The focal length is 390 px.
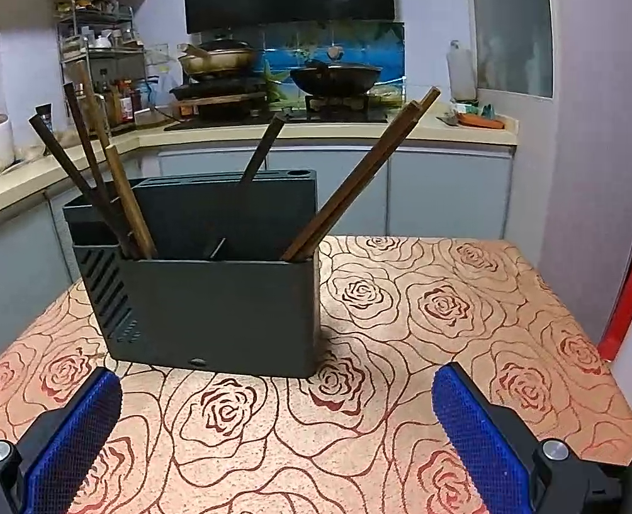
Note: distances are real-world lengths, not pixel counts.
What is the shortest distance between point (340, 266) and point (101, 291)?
306 millimetres

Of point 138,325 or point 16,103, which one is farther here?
point 16,103

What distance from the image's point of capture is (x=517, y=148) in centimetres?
99.0

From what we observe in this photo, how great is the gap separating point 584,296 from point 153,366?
1045mm

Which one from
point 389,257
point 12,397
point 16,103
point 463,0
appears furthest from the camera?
point 463,0

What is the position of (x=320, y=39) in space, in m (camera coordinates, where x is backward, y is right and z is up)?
(-1.431, 0.036, 0.900)

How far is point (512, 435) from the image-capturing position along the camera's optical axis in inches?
3.01

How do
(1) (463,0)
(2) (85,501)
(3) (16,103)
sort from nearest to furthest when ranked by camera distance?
1. (2) (85,501)
2. (3) (16,103)
3. (1) (463,0)

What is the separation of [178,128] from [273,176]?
1059 millimetres

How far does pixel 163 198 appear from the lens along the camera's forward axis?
303 mm

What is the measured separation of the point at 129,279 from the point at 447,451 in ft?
0.935

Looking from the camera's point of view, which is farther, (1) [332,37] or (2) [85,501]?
(1) [332,37]

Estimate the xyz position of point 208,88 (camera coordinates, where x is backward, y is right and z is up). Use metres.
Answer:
(-1.197, -0.354, 0.576)

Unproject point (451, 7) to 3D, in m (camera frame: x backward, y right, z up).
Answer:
(-1.289, 0.582, 1.017)

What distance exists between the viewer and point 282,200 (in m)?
0.300

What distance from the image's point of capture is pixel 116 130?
1286 millimetres

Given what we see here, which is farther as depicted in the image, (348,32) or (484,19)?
(348,32)

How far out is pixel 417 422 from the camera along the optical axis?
276 mm

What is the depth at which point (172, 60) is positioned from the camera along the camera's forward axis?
1522 millimetres

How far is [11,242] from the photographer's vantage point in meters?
0.667

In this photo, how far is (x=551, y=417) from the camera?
262 millimetres

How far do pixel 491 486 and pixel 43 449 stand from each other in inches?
4.08

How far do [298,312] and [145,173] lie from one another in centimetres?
111.4
